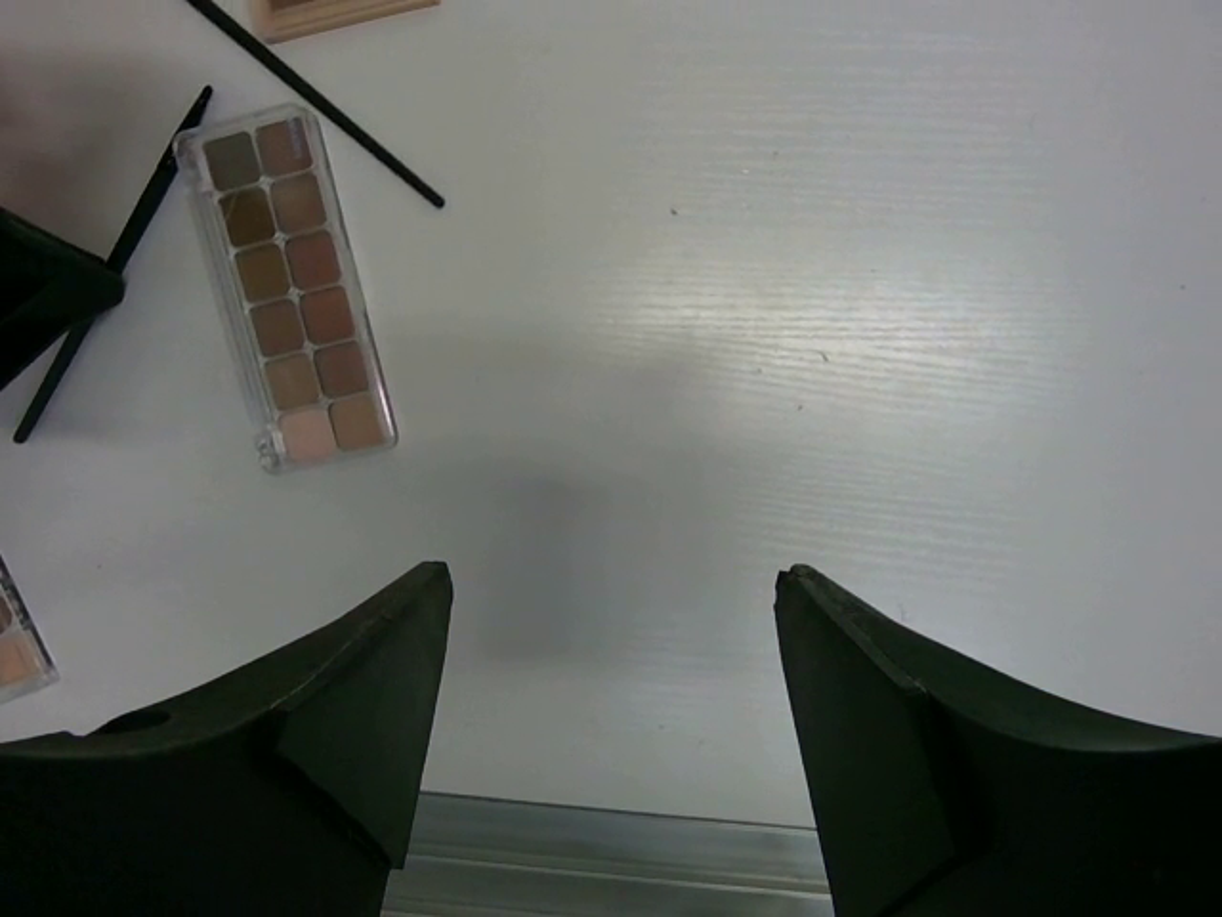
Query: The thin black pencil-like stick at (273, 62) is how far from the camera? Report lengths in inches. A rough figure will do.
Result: 11 inches
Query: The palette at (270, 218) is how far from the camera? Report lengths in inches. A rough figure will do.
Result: 11 inches
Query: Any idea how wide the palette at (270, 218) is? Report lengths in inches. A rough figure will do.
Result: 2 inches
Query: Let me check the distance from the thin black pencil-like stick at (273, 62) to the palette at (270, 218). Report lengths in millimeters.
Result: 56 millimeters
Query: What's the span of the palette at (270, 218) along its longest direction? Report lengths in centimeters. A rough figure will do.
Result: 13 centimeters
